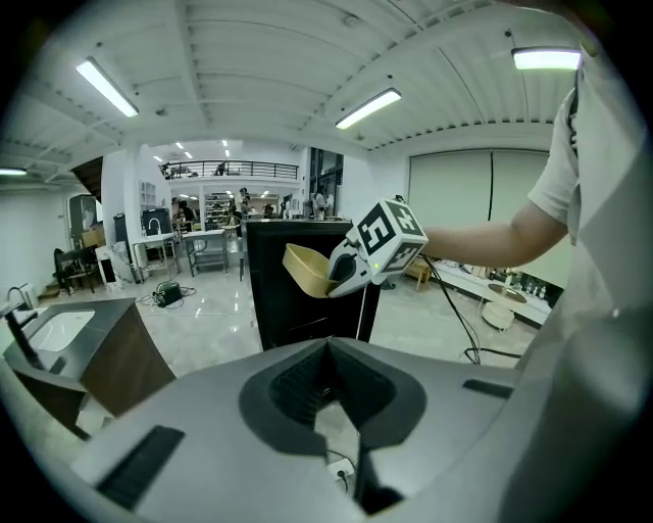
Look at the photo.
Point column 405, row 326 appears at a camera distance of 155 centimetres.
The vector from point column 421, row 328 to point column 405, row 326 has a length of 20 centimetres.
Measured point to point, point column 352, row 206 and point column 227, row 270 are 374 centimetres apart.
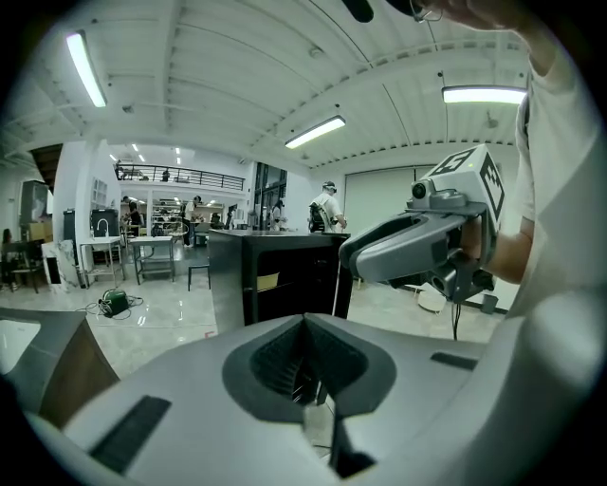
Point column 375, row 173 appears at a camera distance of 302 centimetres.
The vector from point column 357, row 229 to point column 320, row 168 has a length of 209 centimetres.
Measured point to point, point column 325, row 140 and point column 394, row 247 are 332 centimetres apart.
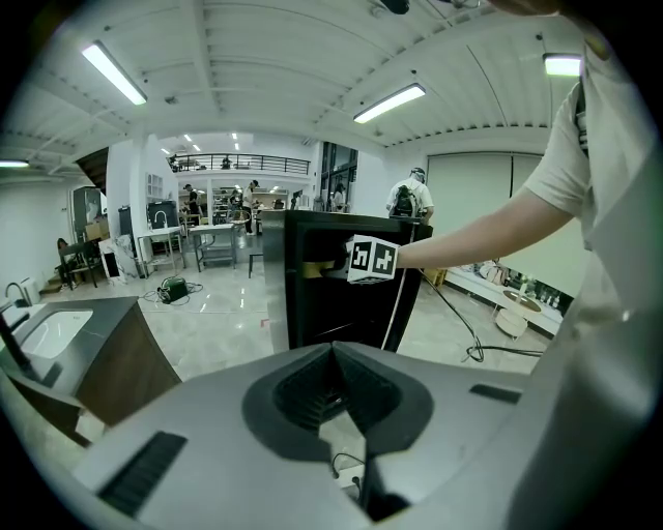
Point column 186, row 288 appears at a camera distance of 166 centimetres.
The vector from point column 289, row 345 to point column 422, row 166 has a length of 392 centimetres.
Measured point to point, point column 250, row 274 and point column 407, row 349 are 246 centimetres apart.
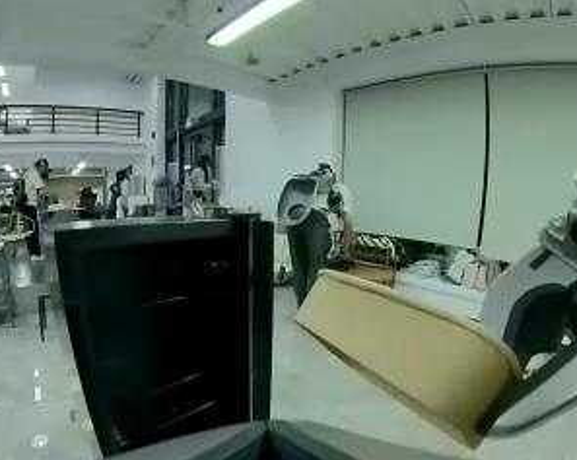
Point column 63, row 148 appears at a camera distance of 475 centimetres.
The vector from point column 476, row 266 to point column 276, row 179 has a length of 291 centimetres.
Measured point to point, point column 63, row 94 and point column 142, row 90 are 158 centimetres apart.
